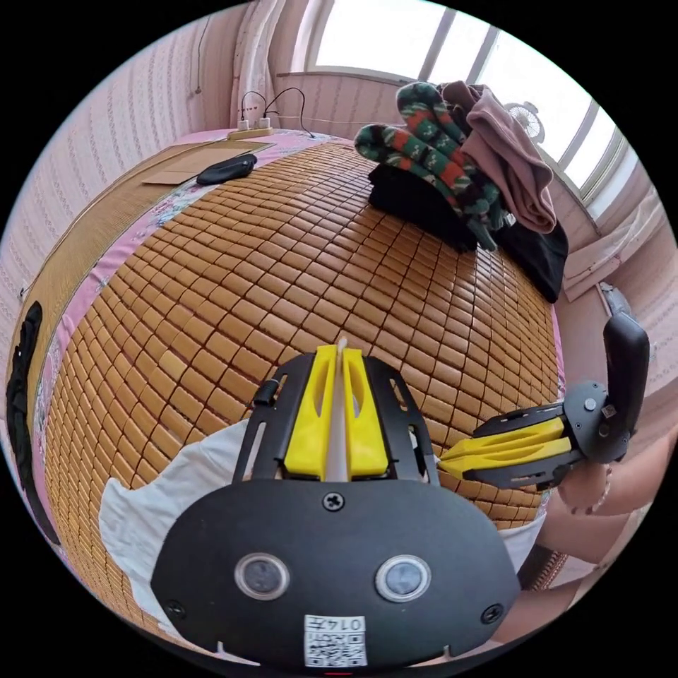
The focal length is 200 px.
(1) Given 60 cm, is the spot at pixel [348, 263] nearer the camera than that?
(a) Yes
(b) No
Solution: (a)
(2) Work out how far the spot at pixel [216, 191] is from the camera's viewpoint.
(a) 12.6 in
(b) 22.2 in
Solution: (a)
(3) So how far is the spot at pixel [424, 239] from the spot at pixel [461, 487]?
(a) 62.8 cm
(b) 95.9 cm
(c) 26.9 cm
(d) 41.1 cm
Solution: (d)
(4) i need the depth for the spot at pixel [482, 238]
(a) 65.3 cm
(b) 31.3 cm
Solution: (b)
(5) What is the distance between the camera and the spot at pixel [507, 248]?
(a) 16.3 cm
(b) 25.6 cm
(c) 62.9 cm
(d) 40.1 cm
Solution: (d)
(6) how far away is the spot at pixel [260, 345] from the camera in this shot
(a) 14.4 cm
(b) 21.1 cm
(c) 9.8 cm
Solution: (b)
